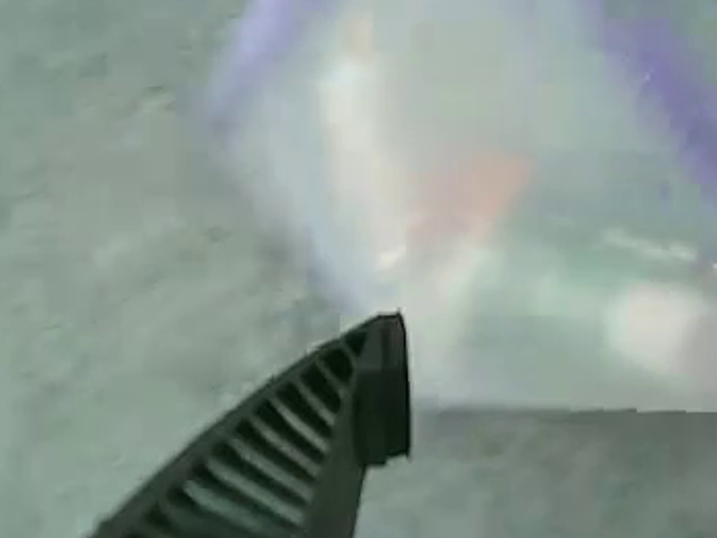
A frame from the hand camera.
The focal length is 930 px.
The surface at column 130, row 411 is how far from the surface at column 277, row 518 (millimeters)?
216

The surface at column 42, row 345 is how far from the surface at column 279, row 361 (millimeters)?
73

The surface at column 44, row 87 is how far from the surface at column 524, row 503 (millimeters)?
202

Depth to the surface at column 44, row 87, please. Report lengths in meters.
0.314

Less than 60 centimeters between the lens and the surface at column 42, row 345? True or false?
true

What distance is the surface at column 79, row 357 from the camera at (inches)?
12.0

